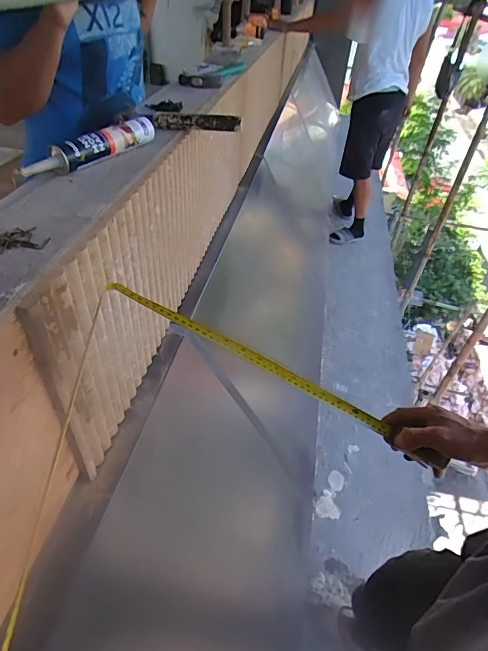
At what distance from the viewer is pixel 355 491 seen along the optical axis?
1540mm

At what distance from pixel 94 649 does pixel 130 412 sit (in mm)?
731

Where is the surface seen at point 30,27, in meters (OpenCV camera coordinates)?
(-0.391, -0.546, 0.758)

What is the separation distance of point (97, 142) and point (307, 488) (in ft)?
4.286

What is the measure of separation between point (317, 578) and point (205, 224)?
1.145m

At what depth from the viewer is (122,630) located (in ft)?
3.696

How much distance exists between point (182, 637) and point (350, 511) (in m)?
0.683

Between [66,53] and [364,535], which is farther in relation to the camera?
[364,535]

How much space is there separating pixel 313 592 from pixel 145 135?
131.7cm

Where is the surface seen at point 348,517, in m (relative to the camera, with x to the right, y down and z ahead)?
(0.376, 0.690, 1.485)

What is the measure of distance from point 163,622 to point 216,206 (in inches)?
49.46

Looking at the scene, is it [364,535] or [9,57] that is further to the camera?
[364,535]

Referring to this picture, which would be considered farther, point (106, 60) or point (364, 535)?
point (364, 535)

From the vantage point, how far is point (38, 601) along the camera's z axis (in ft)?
2.098

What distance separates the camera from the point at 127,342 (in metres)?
0.773

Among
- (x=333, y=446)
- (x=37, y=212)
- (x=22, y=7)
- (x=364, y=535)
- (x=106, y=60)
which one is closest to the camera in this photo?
(x=37, y=212)

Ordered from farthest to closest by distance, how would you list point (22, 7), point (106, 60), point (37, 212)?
1. point (106, 60)
2. point (22, 7)
3. point (37, 212)

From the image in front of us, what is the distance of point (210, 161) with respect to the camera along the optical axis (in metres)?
1.176

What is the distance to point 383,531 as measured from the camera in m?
1.466

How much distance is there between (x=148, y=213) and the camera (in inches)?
30.16

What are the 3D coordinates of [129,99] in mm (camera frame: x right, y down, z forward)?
(-287, -567, 1040)

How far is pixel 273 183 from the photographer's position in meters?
2.411

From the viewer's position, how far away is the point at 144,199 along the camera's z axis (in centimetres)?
73.1
